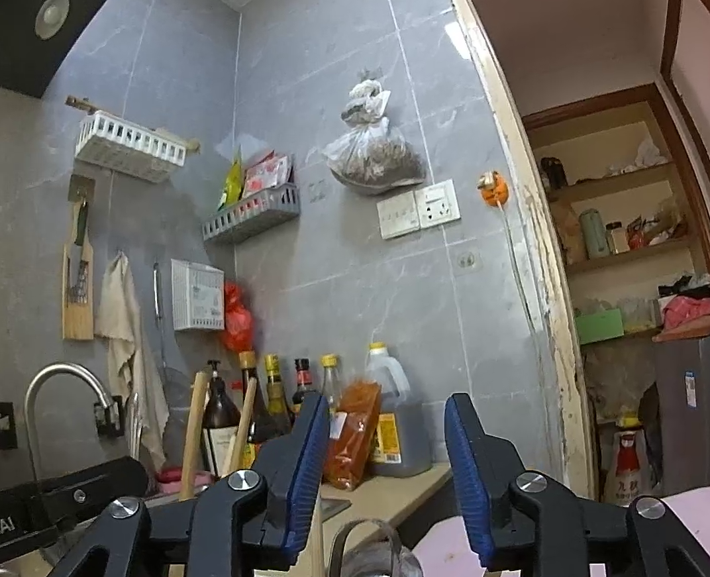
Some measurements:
- Please tell me the depth of the surface at (407, 150) as seen from the camera.
a: 10.3 inches
b: 5.9 inches
c: 17.8 inches
d: 30.9 inches
- d
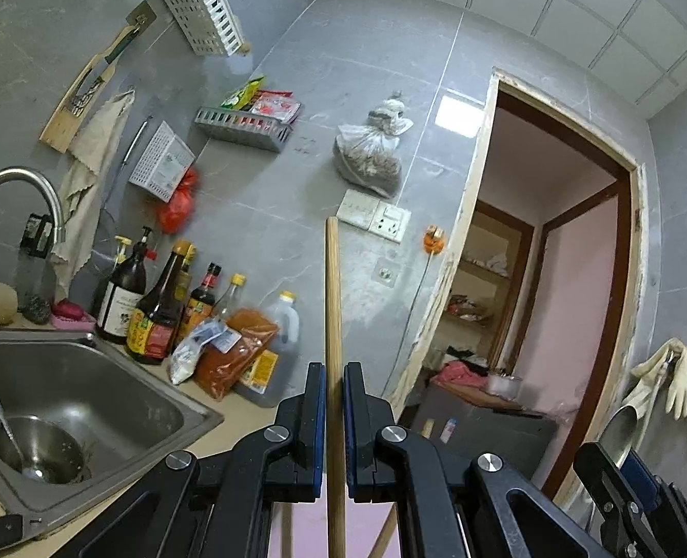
- Please tell me the depth of the open doorway seen at (550, 263) as seen from the camera.
a: 38.3 inches
b: 67.0 inches
- b
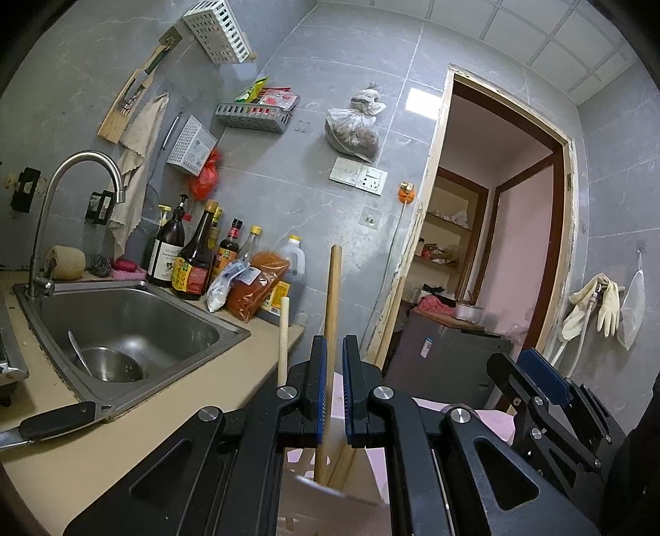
- Please tell me the depth of the stainless steel sink seen at (123, 325) as seen from the camera.
a: 1.9 inches
b: 4.0 inches
c: 8.5 inches
d: 17.8 inches
- d
